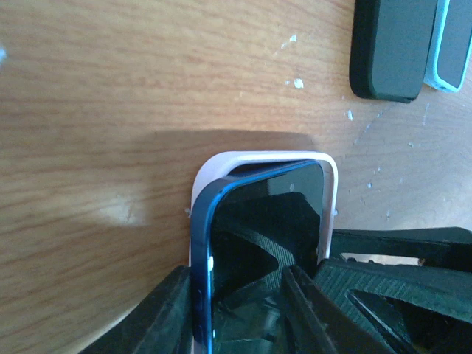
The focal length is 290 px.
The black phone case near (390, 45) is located 143 mm from the end effector's fingertips.
